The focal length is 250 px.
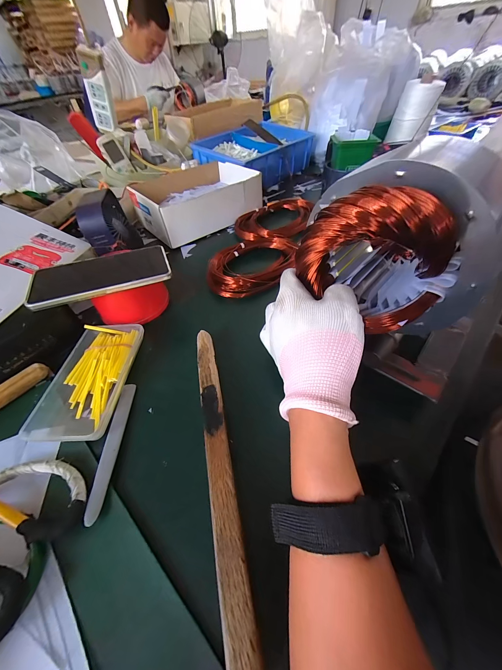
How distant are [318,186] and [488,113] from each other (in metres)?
1.086

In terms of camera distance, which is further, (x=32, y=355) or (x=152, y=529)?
(x=32, y=355)

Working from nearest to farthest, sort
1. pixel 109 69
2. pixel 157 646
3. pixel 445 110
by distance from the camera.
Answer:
1. pixel 157 646
2. pixel 445 110
3. pixel 109 69

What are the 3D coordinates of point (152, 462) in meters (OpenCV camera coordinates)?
(-0.093, 0.121, 0.237)

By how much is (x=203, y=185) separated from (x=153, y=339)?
1.551ft

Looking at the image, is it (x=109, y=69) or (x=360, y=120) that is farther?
(x=109, y=69)

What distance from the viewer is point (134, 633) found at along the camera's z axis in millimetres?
168

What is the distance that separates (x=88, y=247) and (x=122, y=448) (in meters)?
0.316

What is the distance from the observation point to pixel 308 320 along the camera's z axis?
7.60 inches

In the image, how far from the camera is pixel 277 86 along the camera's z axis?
822 millimetres

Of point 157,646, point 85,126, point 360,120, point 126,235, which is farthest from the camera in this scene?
point 360,120

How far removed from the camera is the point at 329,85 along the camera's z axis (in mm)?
664

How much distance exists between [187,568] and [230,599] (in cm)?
4.6

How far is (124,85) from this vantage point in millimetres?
1571

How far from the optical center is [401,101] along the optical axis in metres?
0.755

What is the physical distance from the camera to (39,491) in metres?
0.230

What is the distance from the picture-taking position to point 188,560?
19.0 cm

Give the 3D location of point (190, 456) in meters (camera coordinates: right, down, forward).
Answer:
(-0.060, 0.120, 0.248)

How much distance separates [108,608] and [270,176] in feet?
2.614

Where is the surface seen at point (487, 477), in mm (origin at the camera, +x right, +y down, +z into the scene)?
(283, 170, 301)

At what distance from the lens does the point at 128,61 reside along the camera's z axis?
1525 millimetres

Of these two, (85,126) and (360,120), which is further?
(360,120)

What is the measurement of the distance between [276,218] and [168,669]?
645 mm
